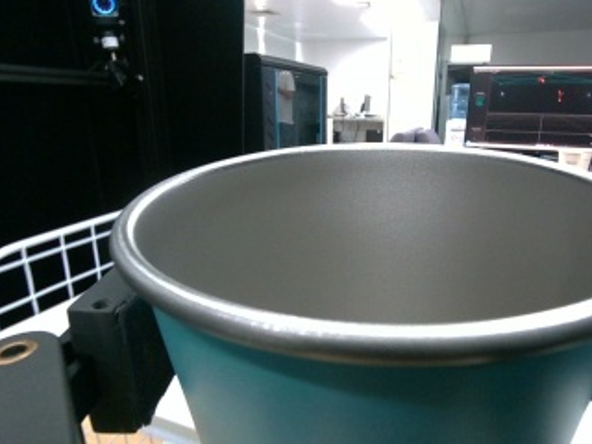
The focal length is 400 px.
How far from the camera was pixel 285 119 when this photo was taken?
5.300 ft

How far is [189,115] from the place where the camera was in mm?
1406

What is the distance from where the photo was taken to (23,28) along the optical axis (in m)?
1.129

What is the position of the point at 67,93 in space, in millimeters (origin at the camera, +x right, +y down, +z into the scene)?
(-659, -373, 1216)

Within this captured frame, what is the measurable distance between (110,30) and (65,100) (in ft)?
0.842

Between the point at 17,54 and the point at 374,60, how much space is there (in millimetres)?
4188

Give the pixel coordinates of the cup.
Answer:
(389, 306)

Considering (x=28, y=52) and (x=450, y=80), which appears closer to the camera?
(x=28, y=52)

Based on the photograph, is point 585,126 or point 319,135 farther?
point 319,135

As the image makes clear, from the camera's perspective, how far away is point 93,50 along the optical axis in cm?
127.2

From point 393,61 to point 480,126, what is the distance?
3253 mm

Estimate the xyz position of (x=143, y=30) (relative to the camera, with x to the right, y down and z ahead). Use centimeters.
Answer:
(-46.8, -59.2, 127.6)

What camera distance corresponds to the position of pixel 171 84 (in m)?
1.399

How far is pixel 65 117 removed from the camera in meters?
1.222

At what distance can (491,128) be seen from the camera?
5.513 feet

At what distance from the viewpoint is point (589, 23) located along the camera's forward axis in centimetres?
376.8

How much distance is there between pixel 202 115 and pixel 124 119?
0.257 meters

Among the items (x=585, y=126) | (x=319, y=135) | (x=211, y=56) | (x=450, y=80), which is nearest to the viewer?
(x=211, y=56)
